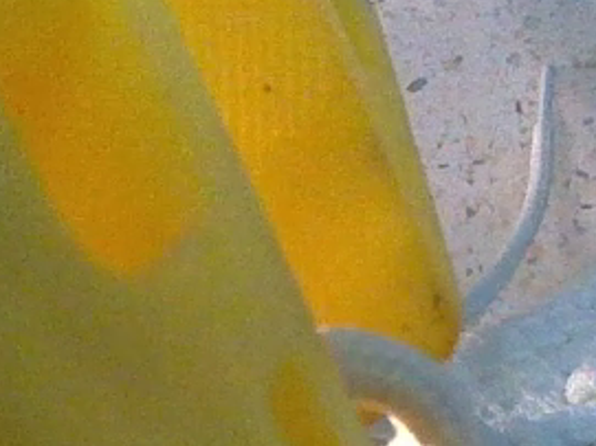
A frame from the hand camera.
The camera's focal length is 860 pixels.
am i right that pixel (566, 357) is further from camera than pixel (476, 161)
Format: JSON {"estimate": false}
What's the z-distance of pixel (524, 16) from the camera (inches)? Roughly is fine. Format: JSON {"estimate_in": 9}
What's the depth of pixel (555, 190) in this frame (inches)? Roughly is fine. Format: JSON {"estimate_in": 8}
Say the depth of pixel (594, 40). Use inches. Roughly is fine. Format: JSON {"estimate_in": 9}
If I drew a straight line from pixel (566, 357) to pixel (594, 40), how long would it be (inches)? Roughly is fine. Format: JSON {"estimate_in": 4}
Taking 10 inches as the threshold, is pixel (572, 271) beyond it from the camera? Format: JSON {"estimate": false}
If I'm looking through this camera, how far away is pixel (493, 231) (inches)? Roughly is fine. Format: JSON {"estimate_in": 8}
